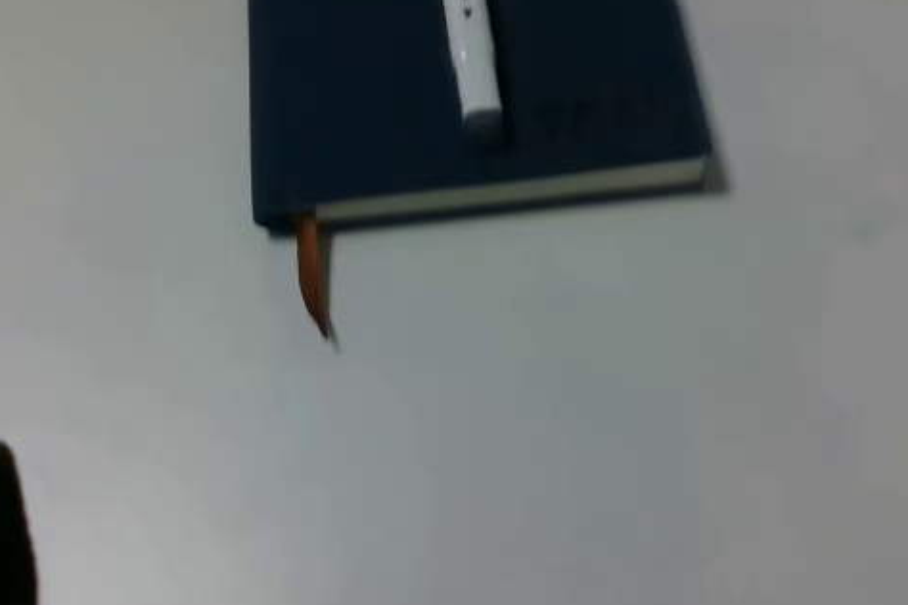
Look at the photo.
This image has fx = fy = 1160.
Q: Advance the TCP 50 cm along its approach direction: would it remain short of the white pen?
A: No
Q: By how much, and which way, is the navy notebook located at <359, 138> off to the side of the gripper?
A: Left 3.8 cm
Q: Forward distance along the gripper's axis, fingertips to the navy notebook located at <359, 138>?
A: 27.5 cm
